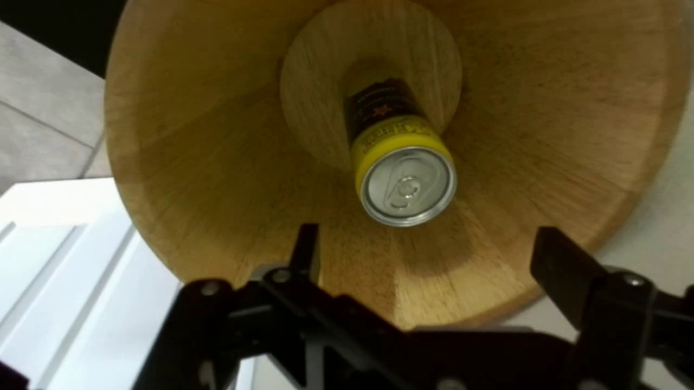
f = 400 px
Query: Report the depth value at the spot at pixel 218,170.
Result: 0.291 m.
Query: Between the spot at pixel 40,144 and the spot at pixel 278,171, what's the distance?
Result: 1.371 m.
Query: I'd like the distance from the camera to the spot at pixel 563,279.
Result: 0.136 m.
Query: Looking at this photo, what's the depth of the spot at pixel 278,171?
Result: 0.349 m.
